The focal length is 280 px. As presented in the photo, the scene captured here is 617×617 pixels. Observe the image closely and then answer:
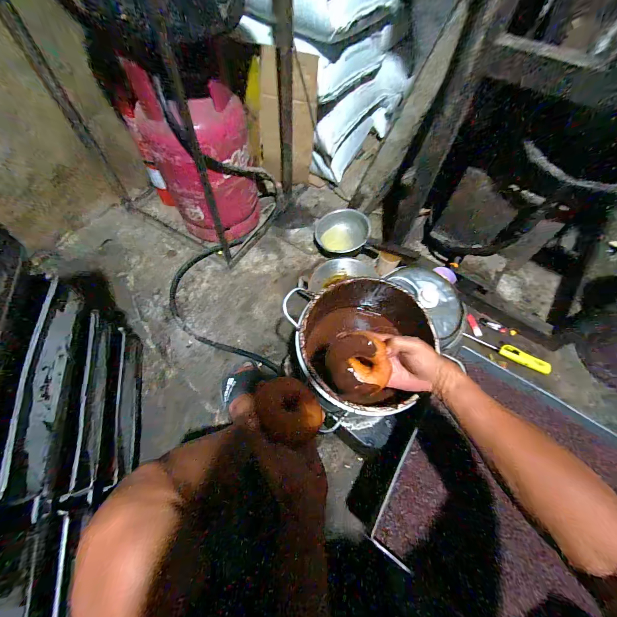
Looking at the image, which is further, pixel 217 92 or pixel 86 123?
pixel 86 123

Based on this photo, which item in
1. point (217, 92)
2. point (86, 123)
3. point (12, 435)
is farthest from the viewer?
point (86, 123)

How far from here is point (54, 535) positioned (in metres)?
0.407

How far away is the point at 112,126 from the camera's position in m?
0.953

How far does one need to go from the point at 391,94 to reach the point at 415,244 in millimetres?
694

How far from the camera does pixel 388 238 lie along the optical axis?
105.3 cm

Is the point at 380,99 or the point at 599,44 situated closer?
the point at 599,44

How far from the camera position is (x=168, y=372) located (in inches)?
32.10

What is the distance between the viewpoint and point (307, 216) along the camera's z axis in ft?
3.865

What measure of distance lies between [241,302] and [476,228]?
81.8 cm

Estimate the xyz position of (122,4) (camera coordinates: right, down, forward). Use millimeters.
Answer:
(-332, -542, 506)

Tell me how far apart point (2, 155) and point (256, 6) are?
837 millimetres

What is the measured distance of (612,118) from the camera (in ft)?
1.869

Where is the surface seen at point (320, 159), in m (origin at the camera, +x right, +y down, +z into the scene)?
(0.047, -0.601, 1.143)

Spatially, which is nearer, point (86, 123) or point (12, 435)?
point (12, 435)

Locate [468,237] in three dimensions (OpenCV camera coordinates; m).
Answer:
(0.550, -0.242, 0.972)

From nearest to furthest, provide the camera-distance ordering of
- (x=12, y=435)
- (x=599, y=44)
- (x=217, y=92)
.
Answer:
(x=12, y=435) < (x=599, y=44) < (x=217, y=92)

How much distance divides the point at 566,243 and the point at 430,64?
2.941 feet

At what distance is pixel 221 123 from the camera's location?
76.5 cm

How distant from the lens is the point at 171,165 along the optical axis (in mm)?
793

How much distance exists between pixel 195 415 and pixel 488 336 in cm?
92.6

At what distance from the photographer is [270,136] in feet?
3.254

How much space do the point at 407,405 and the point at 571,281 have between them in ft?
3.377
